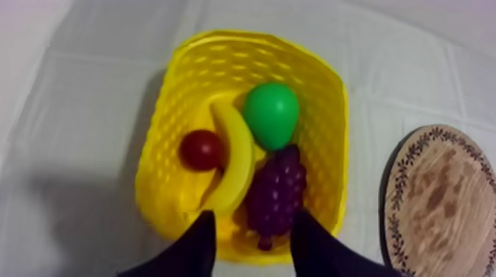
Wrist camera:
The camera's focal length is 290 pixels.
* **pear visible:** Y
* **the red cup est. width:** red cup not visible
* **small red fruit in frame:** Y
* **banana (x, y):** (235, 158)
